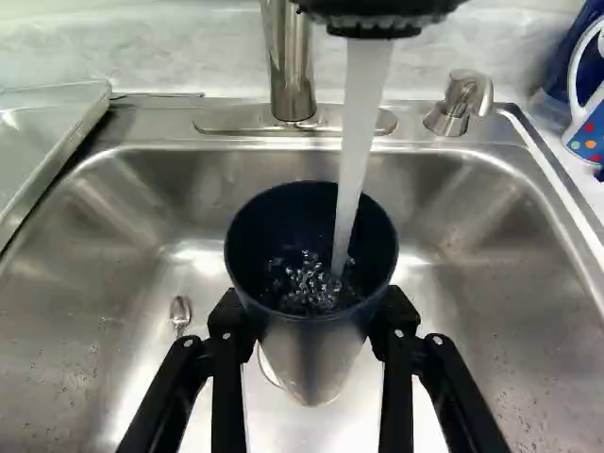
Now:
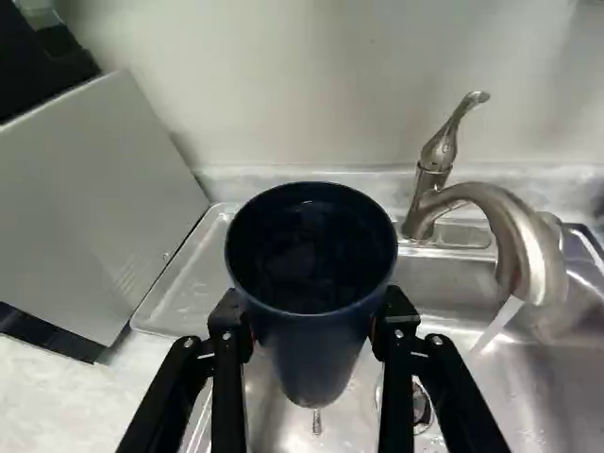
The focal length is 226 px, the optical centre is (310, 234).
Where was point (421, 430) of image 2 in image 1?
hidden
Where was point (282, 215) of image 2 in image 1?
moved
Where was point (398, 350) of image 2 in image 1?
on the gripper
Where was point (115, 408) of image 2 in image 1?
out of view
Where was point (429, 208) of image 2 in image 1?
[278, 25]
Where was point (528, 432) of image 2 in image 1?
hidden
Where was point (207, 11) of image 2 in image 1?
out of view
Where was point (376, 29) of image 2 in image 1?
out of view
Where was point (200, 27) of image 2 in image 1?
out of view
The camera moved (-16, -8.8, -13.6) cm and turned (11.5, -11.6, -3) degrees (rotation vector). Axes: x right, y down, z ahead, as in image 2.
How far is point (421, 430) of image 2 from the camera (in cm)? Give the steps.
Match in image 1: hidden, so can't triangulate
Estimated depth ≈ 41.4 cm
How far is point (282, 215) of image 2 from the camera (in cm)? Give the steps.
Match in image 1: it moved, so can't triangulate
Estimated depth ≈ 13.9 cm
